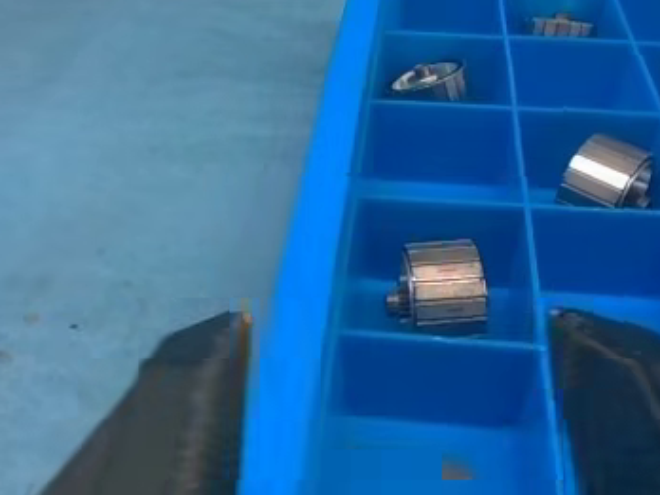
depth of the spot at <581, 217>

22.8 cm.

depth of the spot at <624, 399>

7.9 cm.

depth of the spot at <332, 348>

18.0 cm.

depth of the spot at <617, 262>

23.5 cm.

depth of the spot at <213, 387>

8.0 cm.

depth of the spot at <287, 99>

35.0 cm.

